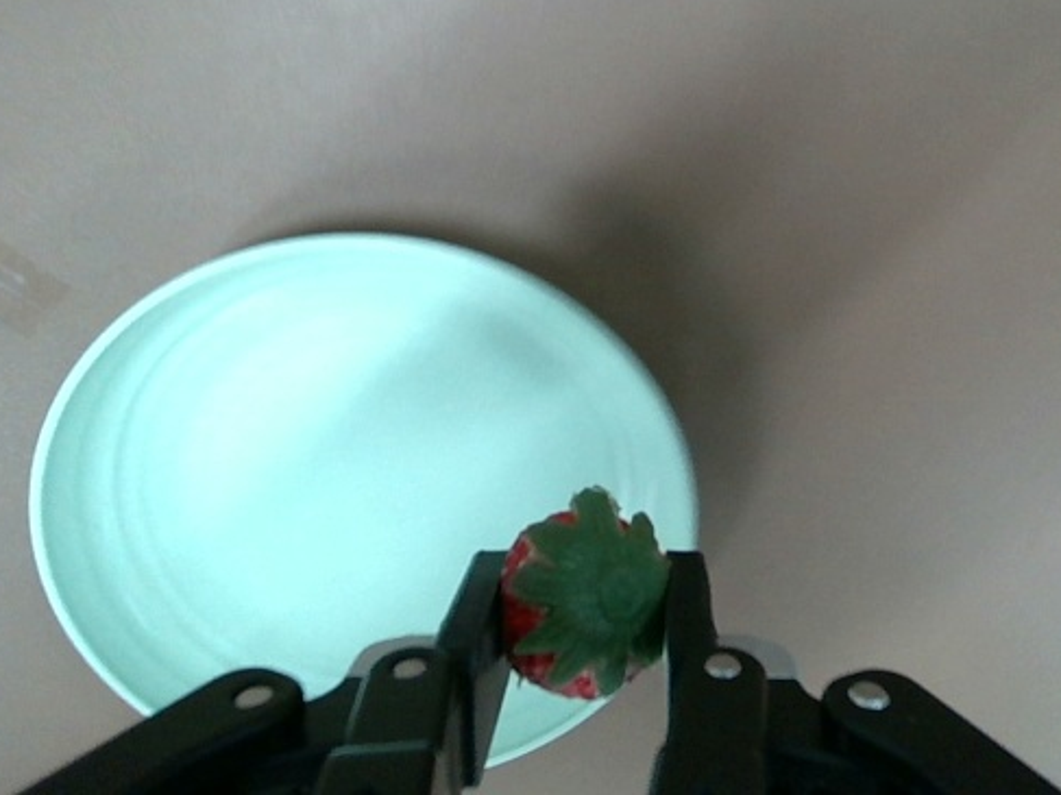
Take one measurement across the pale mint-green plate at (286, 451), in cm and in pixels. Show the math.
True size ≈ 18.5 cm
Edges: (41, 566), (617, 339)
Size in the image = √((617 − 41)² + (566 − 339)²) = 619 px
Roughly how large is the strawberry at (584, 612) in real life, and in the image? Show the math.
True size ≈ 3.4 cm
Edges: (584, 491), (584, 698)
Size in the image = 698 − 491 = 207 px
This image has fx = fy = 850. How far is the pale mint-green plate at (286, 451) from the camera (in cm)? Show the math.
Distance from the camera = focal length × true size ÷ size in the image = 850 × 18.5 ÷ 619 = 25.4 cm
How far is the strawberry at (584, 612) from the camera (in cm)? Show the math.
Distance from the camera = focal length × true size ÷ size in the image = 850 × 3.4 ÷ 207 = 14.0 cm
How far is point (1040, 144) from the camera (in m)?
0.272
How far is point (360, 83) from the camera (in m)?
0.243
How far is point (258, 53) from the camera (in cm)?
23.8
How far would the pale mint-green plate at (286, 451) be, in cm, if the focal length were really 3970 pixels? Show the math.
Distance from the camera = focal length × true size ÷ size in the image = 3970 × 18.5 ÷ 619 = 118.7 cm
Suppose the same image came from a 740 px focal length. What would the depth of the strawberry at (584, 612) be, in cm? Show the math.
Distance from the camera = focal length × true size ÷ size in the image = 740 × 3.4 ÷ 207 = 12.2 cm
